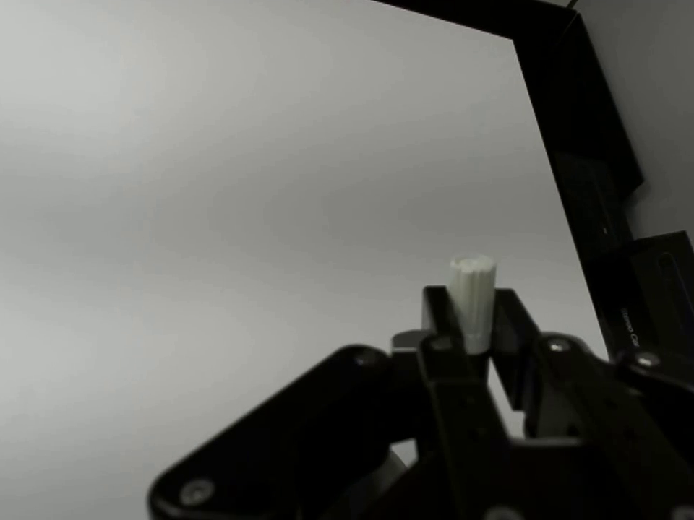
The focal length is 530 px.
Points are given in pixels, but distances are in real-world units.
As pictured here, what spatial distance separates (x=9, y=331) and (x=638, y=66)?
940 millimetres

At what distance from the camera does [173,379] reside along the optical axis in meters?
0.36

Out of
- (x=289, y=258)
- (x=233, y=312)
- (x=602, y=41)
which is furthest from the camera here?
(x=602, y=41)

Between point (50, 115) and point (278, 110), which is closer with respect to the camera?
point (50, 115)

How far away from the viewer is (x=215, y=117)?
0.50 metres

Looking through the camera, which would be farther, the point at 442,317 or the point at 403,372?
the point at 442,317

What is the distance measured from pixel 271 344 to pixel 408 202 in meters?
0.20

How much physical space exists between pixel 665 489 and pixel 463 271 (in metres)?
0.09

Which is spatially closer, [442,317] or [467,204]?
[442,317]

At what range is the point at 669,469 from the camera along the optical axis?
3.00 inches

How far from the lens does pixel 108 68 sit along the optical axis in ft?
1.61

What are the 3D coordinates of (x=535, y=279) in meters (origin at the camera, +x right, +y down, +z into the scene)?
(0.183, 0.019, 0.506)

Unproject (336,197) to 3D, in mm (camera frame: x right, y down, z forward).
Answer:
(-9, -57, 488)

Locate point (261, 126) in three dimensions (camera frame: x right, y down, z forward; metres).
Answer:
(-0.081, -0.127, 0.508)

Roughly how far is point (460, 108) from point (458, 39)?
0.453 ft

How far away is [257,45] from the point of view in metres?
0.57

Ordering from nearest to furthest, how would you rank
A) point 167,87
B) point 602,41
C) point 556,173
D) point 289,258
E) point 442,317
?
point 442,317 < point 289,258 < point 167,87 < point 556,173 < point 602,41

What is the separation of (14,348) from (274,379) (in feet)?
0.54

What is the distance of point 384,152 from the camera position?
538 mm

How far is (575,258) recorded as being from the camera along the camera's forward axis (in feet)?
1.76

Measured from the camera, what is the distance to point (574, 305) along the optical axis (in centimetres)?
50.2

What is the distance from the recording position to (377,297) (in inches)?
17.48

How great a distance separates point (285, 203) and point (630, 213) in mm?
643
